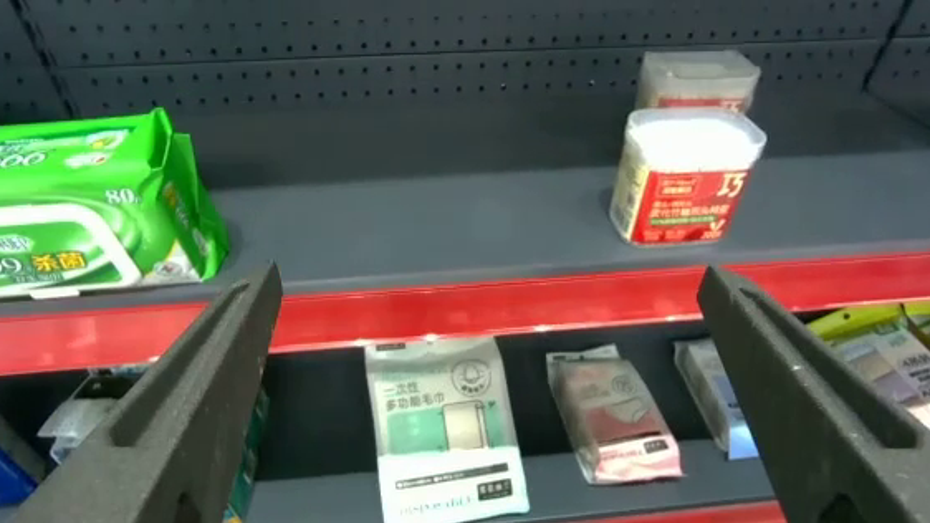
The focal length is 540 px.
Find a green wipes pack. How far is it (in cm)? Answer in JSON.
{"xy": [68, 209], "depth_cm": 30.0}
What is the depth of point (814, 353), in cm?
9.6
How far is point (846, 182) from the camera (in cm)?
45.9
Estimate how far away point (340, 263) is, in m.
0.382
